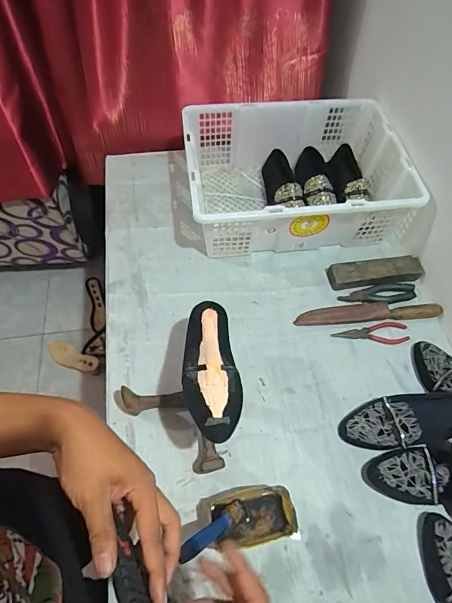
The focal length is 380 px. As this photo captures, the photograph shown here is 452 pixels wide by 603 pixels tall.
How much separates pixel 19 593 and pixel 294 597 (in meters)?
0.418

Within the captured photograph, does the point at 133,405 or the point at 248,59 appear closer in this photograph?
the point at 133,405

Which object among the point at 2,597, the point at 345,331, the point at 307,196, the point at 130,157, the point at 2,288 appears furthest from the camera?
the point at 2,288

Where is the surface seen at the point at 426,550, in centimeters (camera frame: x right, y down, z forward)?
(30.3, 37.5, 57.0)

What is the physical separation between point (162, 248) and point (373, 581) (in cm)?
71.4

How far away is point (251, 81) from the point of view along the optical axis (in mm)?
1011

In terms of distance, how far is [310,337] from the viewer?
2.507ft

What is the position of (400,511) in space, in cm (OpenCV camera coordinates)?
(27.8, 33.5, 60.2)

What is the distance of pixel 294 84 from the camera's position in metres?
1.010

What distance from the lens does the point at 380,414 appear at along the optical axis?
642 millimetres

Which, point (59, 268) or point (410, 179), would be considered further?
point (59, 268)

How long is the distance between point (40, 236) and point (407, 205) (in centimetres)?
121.0

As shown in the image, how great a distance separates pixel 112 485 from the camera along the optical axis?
341 millimetres

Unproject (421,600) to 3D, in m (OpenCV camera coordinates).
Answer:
(0.286, 0.436, 0.552)

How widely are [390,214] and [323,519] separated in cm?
59.1

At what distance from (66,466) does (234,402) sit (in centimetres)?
22.7

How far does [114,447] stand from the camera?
357 millimetres

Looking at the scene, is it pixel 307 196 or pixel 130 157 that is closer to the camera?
pixel 307 196

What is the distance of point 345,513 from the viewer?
1.991ft

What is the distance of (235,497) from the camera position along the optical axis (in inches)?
23.37

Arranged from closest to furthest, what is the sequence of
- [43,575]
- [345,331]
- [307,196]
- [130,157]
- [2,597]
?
[2,597], [43,575], [345,331], [307,196], [130,157]

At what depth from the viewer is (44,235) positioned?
4.517ft

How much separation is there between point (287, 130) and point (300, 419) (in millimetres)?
688
